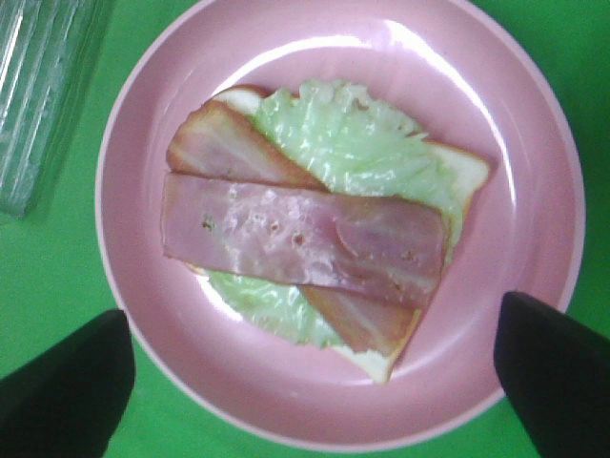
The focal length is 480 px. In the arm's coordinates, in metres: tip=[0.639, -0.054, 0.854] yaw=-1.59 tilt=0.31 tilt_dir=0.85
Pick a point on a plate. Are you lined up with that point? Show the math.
Plate: pixel (435, 57)
Where the gripper would land: (345, 257)
Gap right in the picture ≈ 0.032 m
Gap up in the picture ≈ 0.083 m
Picture right, in the arm's axes = (cos(yaw), sin(yaw)) = (cos(-1.59), sin(-1.59)) = (-0.019, -1.000)
Picture up, in the arm's axes = (-sin(yaw), cos(yaw)) = (1.000, -0.019)
Move = gap right × picture right + gap up × picture up = 0.032 × (-0.019, -1.000) + 0.083 × (1.000, -0.019) = (0.082, -0.034) m
Target = tip + move = (0.639, -0.054) + (0.082, -0.034) = (0.721, -0.088) m
Length of the move = √(0.082² + (-0.034)²) = 0.089 m
Lined up (within 0.02 m)? 0.089 ≥ 0.02, so no
